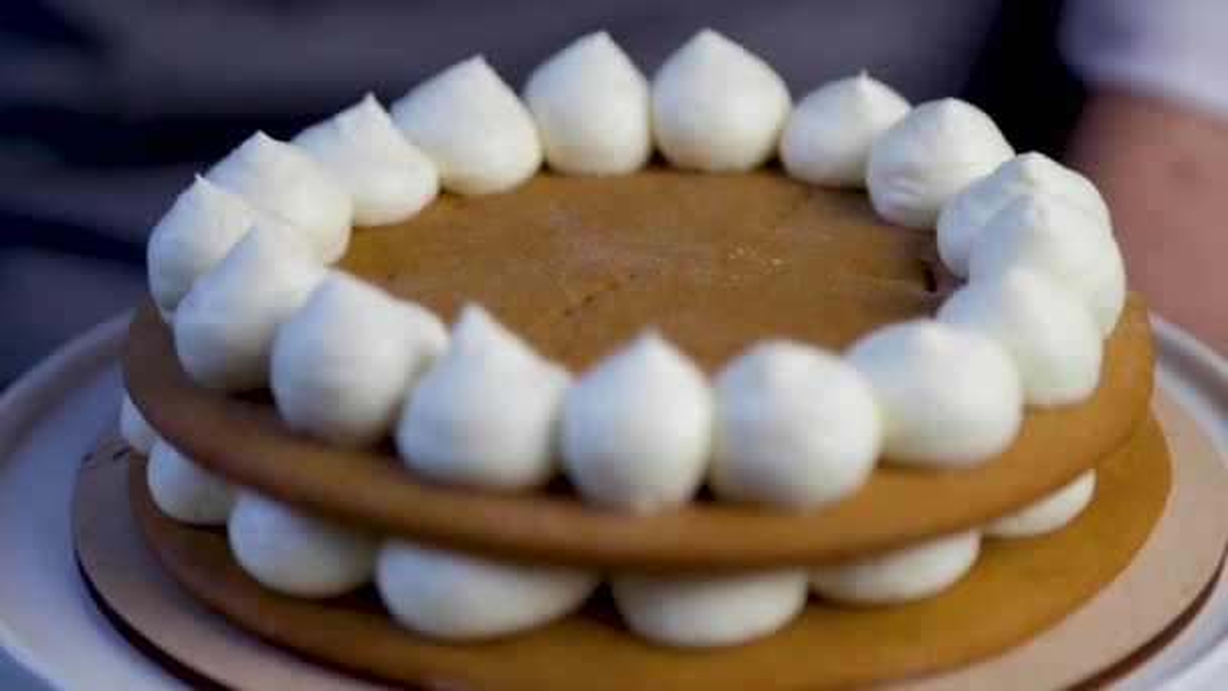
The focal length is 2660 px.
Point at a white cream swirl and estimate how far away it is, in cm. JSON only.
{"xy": [473, 593], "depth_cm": 51.0}
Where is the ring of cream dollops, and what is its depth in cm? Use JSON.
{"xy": [641, 386], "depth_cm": 50.2}
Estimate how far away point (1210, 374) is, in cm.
64.5
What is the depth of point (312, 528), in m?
0.530
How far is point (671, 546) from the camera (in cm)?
49.4
